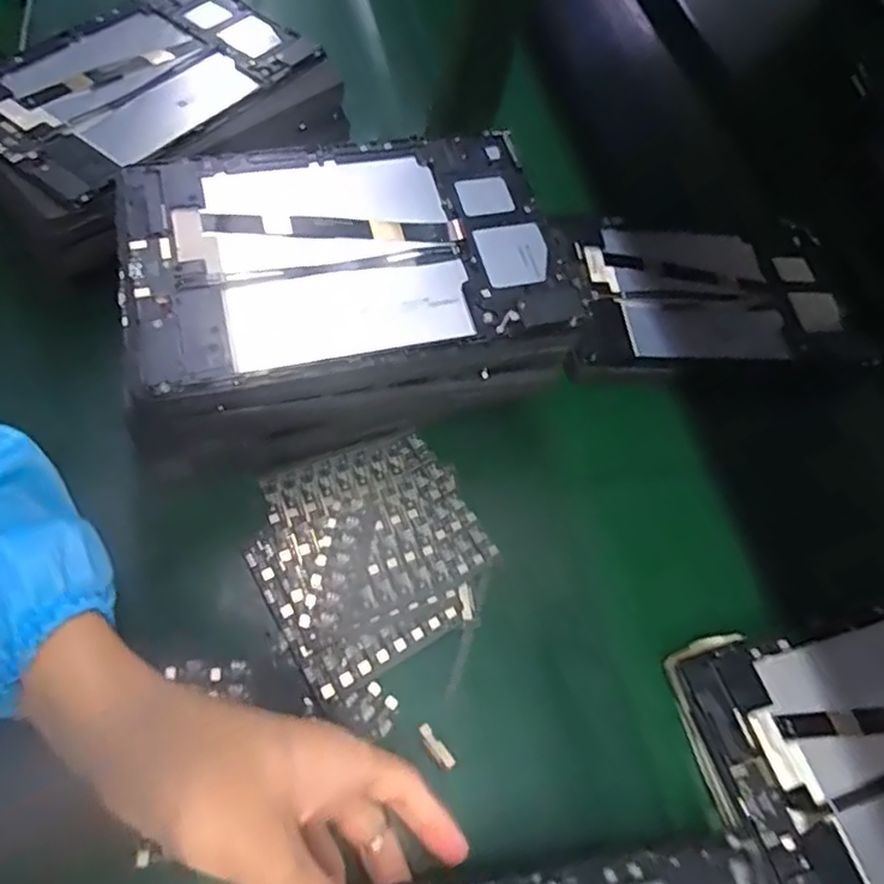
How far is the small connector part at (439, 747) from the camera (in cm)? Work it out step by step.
Opposite edges: (419, 725), (452, 769)
True size ≈ 3.1 cm
Size in the image = √((452 − 419)² + (769 − 725)²) = 55 px
Focal length ≈ 690 px
Distance from the camera = focal length × true size / size in the image = 690 × 3.1 / 55 = 38.9 cm
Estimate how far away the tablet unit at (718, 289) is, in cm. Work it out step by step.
Opposite edges: (575, 355), (877, 355)
True size ≈ 25.1 cm
Size in the image = 877 − 575 = 302 px
Distance from the camera = focal length × true size / size in the image = 690 × 25.1 / 302 = 57.3 cm
